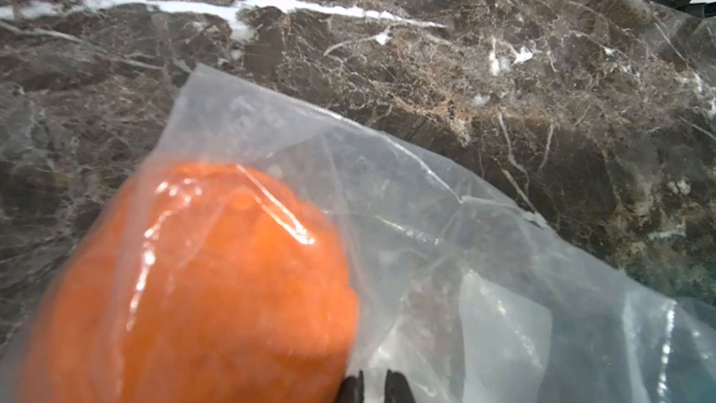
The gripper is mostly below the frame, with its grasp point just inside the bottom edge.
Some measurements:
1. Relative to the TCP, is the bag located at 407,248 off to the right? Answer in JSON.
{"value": true}
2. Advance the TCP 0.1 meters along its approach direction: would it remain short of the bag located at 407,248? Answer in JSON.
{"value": false}
